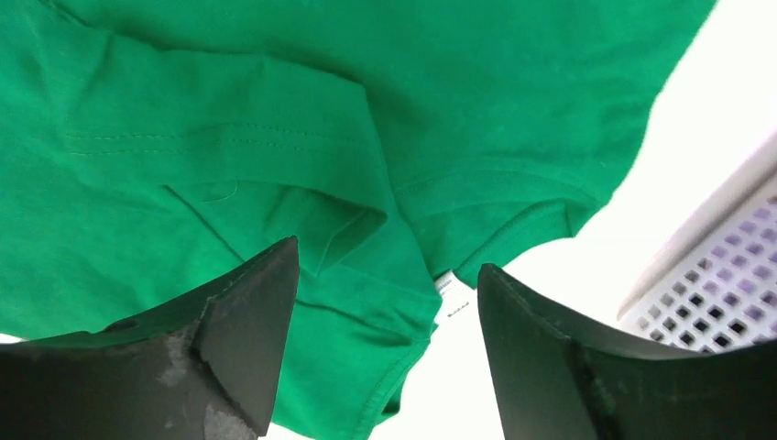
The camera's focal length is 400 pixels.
**Would a 0.9 inches advance of the TCP along its approach vector fall short of the folded sleeve located at (x=303, y=175)? Return JSON.**
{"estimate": true}

**How far does the hand have to reach forward to get level with the small white tag located at (x=451, y=297) in inches? Return JSON.**
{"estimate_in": 1.1}

**Do we move right or left to line up with the small white tag located at (x=451, y=297)? Return JSON.**
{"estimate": "right"}

**Figure out whether the folded sleeve located at (x=303, y=175) lies left or right of the hand. Return JSON.**
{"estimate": "left"}

